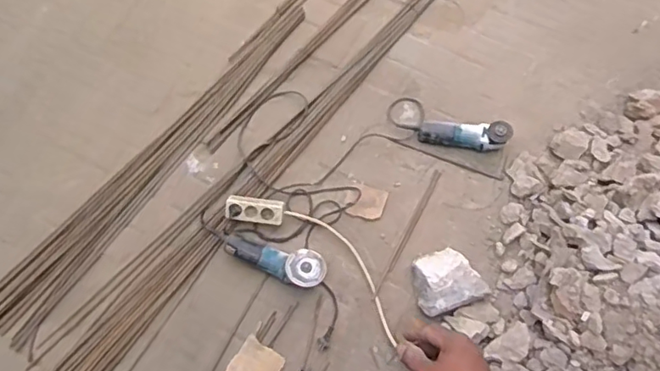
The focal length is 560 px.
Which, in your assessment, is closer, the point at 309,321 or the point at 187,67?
the point at 309,321

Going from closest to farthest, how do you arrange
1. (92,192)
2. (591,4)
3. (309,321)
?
(309,321), (92,192), (591,4)

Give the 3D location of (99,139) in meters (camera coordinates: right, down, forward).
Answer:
(-0.715, -0.144, 1.746)

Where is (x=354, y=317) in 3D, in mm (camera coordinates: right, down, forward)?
(64, 349, 1487)

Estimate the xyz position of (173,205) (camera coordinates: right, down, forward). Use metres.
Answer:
(-0.452, 0.058, 1.623)

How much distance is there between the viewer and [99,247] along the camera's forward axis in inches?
62.37

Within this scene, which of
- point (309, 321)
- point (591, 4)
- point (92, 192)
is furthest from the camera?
point (591, 4)

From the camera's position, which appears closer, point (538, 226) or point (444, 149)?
point (538, 226)

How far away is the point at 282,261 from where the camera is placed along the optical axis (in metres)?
1.481

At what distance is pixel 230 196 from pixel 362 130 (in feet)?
1.456

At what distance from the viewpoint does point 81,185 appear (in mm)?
1661

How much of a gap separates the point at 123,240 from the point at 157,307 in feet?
0.739

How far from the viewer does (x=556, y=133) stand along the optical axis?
5.357ft

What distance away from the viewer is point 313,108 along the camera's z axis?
172.7 centimetres

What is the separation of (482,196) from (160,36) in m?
1.188

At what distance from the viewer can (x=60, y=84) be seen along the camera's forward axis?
1838 millimetres

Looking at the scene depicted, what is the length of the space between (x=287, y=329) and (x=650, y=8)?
152.4cm

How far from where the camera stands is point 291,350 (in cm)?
145.4

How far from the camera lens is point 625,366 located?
119.9cm

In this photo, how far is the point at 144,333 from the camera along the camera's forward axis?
1.485 meters

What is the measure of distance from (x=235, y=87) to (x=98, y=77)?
472mm

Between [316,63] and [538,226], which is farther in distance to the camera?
[316,63]

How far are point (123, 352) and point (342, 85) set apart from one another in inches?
39.13
